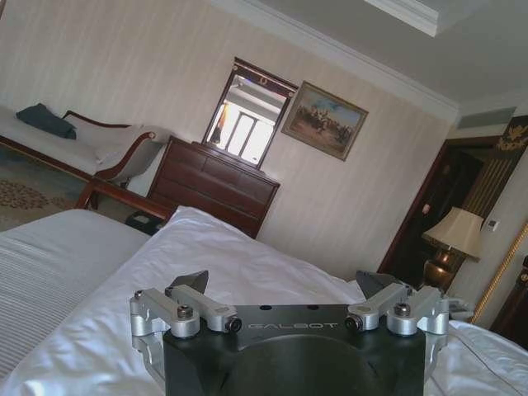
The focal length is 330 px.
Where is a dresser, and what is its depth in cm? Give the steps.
Location: (196, 176)
Opposite edges: (160, 165), (268, 209)
Apparent span = √((268 − 160)² + (209 − 165)²) = 117 px
Real span ≈ 113.3 cm
Distance = focal length × real span ÷ apparent span = 330 × 113.3 ÷ 117 = 319.6 cm
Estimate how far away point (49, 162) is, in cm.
281.2
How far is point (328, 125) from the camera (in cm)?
360.5
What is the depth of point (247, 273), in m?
1.219
